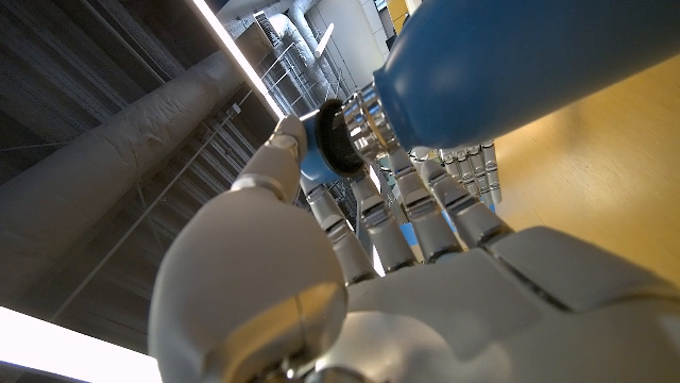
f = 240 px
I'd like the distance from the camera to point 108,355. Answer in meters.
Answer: 1.085
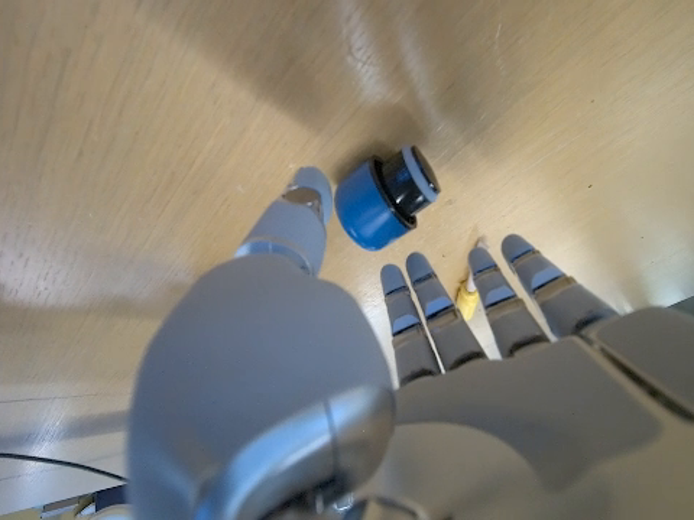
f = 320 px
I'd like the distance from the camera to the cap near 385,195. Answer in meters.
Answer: 0.169
